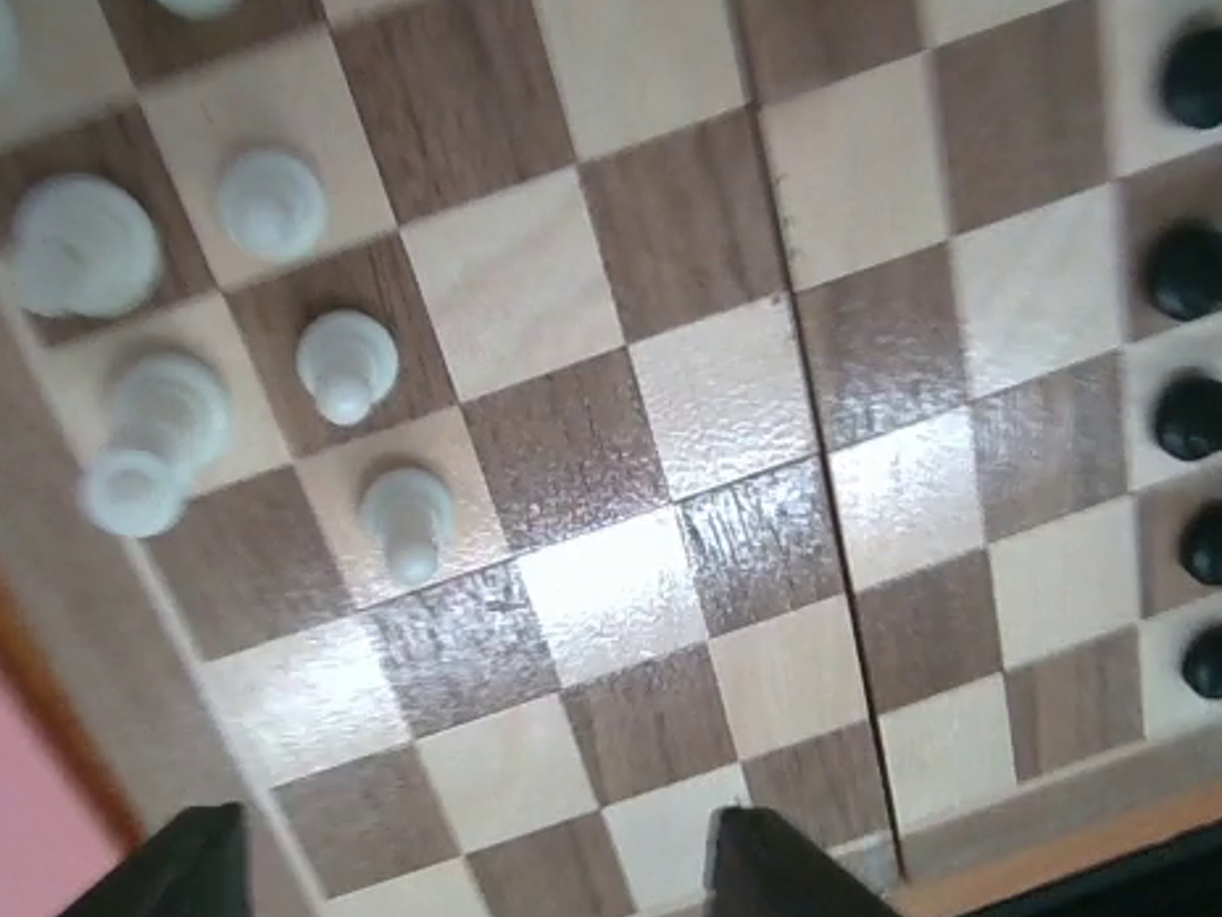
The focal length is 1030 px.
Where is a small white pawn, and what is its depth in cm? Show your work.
Pixel: (406, 504)
Edges: (387, 472), (438, 570)
Size in pixels = √((438 − 387)² + (570 − 472)²) = 110 px
Physical size ≈ 2.0 cm
Depth = focal length × physical size / size in pixels = 1030 × 2.0 / 110 = 18.7 cm
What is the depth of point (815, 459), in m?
0.184
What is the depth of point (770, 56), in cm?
15.7
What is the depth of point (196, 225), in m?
0.158
